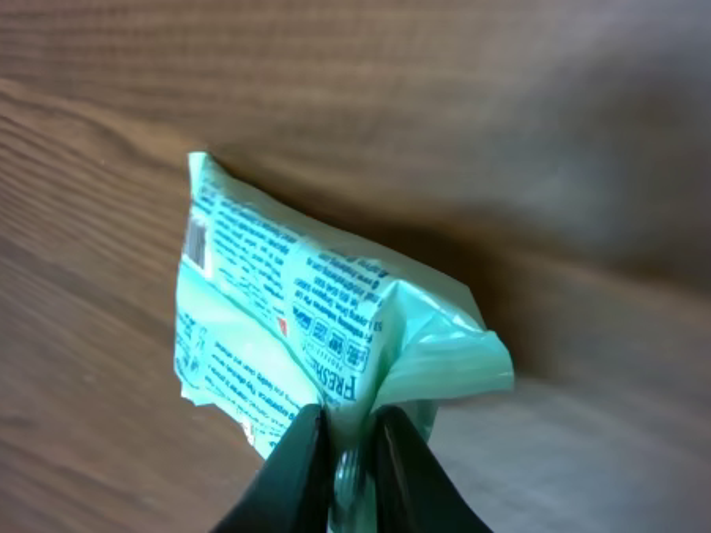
Q1. Which half of the photo could you skip when looking for the barcode seen at (x=196, y=227), right or left?
A1. Right

Q2. Which direction, right or left, is a sideways-moving arm going if it passes over the teal wipes packet seen at (x=322, y=320) before the barcode seen at (x=196, y=227)?
A2. Left

Q3. If each object's y is its pixel distance from the top edge of the image, which is nearer zero, the teal wipes packet seen at (x=322, y=320) or the barcode seen at (x=196, y=227)?
A3. The barcode

